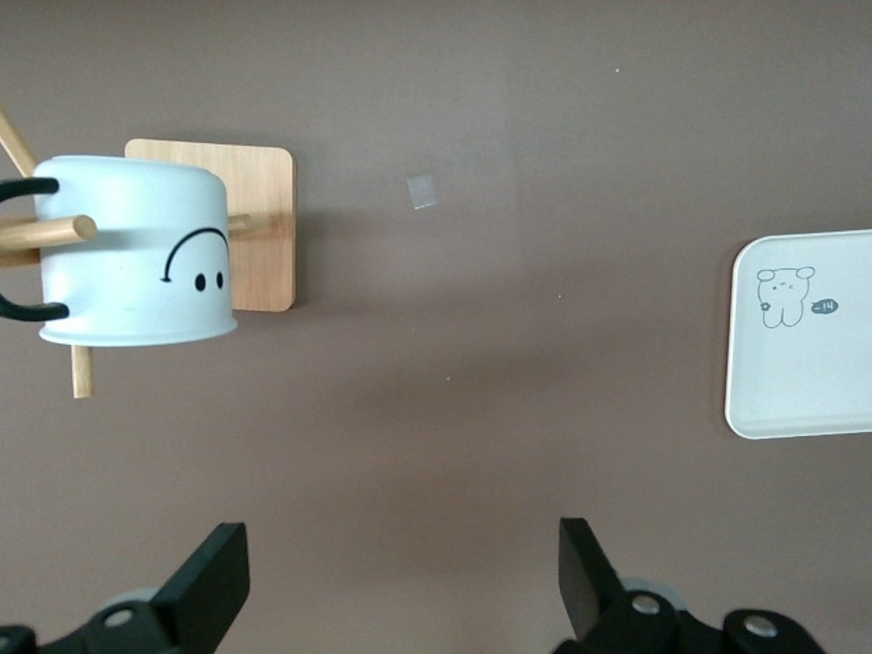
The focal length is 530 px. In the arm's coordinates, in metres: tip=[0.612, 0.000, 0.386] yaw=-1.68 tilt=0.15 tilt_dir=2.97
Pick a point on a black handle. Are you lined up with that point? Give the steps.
Black handle: pixel (32, 184)
Spot straight below the gripper: (433, 302)
Error right in the picture ≈ -0.161 m
Error up in the picture ≈ 0.111 m
Picture right, in the arm's axes = (cos(yaw), sin(yaw)) = (cos(-1.68), sin(-1.68)) = (-0.109, -0.994)
Picture up, in the arm's axes = (-sin(yaw), cos(yaw)) = (0.994, -0.109)
Move = error right · picture right + error up · picture up = -0.161 · (-0.109, -0.994) + 0.111 · (0.994, -0.109) = (0.128, 0.148) m
New position = tip + move = (0.612, 0.000) + (0.128, 0.148) = (0.740, 0.148) m
Distance to move = √(0.128² + 0.148²) = 0.196 m
Lined up (within 0.02 m)? 0.196 ≥ 0.02, so no
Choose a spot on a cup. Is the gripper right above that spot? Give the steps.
Cup: pixel (146, 282)
Spot straight below the gripper: (433, 302)
Error right in the picture ≈ -0.123 m
Error up in the picture ≈ 0.067 m
Picture right, in the arm's axes = (cos(yaw), sin(yaw)) = (cos(-1.68), sin(-1.68)) = (-0.109, -0.994)
Picture up, in the arm's axes = (-sin(yaw), cos(yaw)) = (0.994, -0.109)
Move = error right · picture right + error up · picture up = -0.123 · (-0.109, -0.994) + 0.067 · (0.994, -0.109) = (0.080, 0.115) m
New position = tip + move = (0.612, 0.000) + (0.080, 0.115) = (0.692, 0.115) m
Distance to move = √(0.080² + 0.115²) = 0.140 m
Lined up (within 0.02 m)? 0.140 ≥ 0.02, so no
